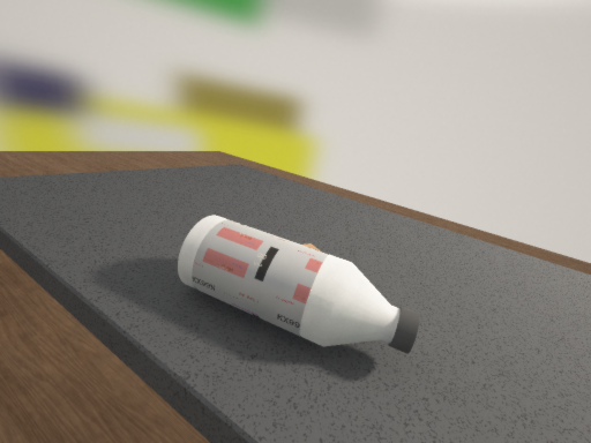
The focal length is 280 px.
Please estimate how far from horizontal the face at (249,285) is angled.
77°
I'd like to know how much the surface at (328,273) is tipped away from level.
27°
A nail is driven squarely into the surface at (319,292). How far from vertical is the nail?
53°
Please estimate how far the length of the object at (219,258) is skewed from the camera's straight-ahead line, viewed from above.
71°
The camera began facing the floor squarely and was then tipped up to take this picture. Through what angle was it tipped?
70°
